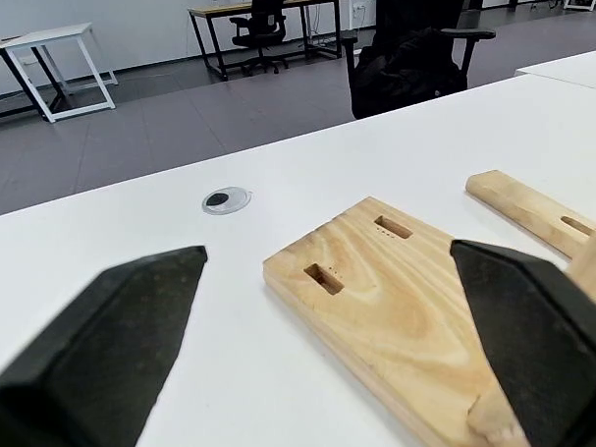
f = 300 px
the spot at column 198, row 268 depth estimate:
9 cm
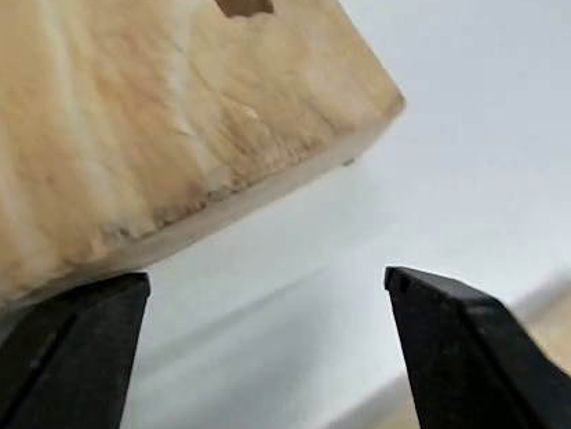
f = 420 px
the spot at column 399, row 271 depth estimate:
9 cm
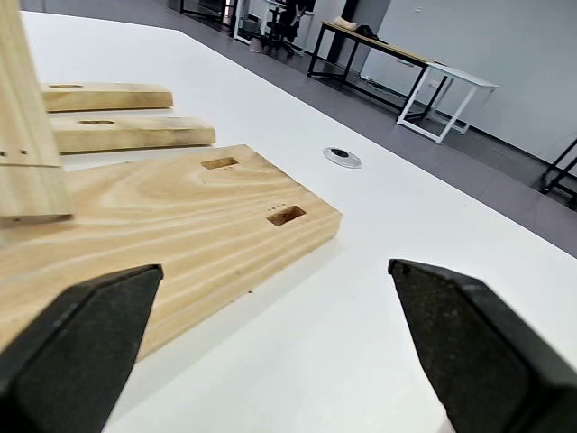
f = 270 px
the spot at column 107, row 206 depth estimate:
18 cm
